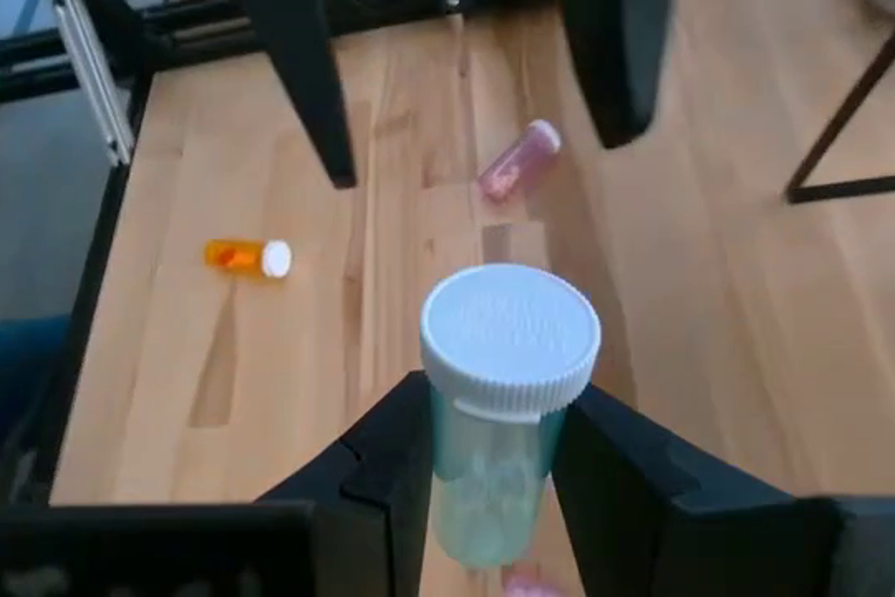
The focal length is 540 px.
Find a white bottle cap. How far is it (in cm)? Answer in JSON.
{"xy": [511, 330], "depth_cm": 8.3}
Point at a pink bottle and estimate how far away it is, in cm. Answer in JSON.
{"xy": [522, 163], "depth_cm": 39.6}
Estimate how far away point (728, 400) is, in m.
0.310
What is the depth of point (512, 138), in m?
0.409
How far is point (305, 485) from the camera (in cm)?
6.2
